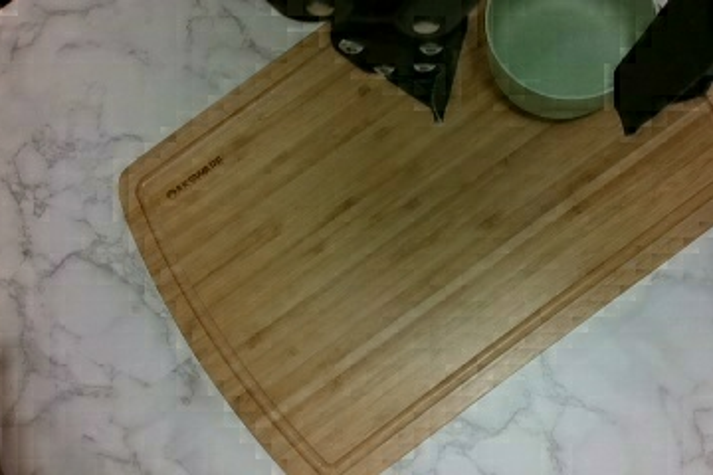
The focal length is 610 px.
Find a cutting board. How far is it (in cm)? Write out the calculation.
Position in the image: (432, 268)
Opposite edges: (319, 30), (551, 343)
Span in the image = √((551 − 319)² + (343 − 30)²) = 390 px
True span ≈ 30.2 cm
Distance from the camera = focal length × true span ÷ span in the image = 610 × 30.2 ÷ 390 = 47.2 cm
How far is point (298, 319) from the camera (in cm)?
44.3
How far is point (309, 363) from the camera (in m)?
0.437
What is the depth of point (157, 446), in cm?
44.9
